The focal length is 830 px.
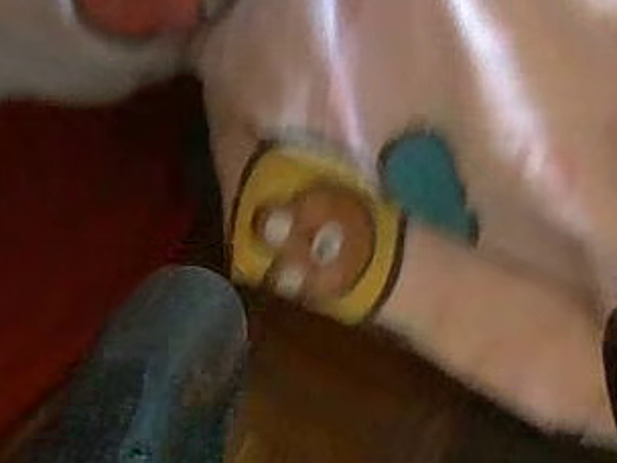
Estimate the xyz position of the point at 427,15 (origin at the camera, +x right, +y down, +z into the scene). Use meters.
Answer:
(0.040, -0.073, 0.279)

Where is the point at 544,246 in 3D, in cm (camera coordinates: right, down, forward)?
(8.6, 0.6, 29.4)

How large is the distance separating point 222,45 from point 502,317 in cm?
14.5

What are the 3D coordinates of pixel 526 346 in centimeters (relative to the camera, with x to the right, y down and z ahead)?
(8.3, 4.4, 30.9)

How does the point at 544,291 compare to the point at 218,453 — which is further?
the point at 544,291

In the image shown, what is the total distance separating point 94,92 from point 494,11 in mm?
155

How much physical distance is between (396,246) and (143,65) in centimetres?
11.6

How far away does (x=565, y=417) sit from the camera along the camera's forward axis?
0.297m

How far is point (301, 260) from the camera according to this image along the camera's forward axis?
1.040 ft

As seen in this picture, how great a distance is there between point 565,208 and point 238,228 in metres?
0.121

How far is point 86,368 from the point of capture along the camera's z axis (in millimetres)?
76

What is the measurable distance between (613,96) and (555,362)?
10.1cm

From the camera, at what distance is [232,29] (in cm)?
29.4

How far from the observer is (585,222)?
0.282 metres

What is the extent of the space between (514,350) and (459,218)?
5.6cm

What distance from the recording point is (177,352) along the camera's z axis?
7.9 centimetres

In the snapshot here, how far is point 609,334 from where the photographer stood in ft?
0.329

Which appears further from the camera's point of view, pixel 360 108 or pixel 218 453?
pixel 360 108

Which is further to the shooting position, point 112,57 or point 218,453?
point 112,57

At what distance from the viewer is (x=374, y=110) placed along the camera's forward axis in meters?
0.291

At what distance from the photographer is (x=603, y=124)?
0.272 meters
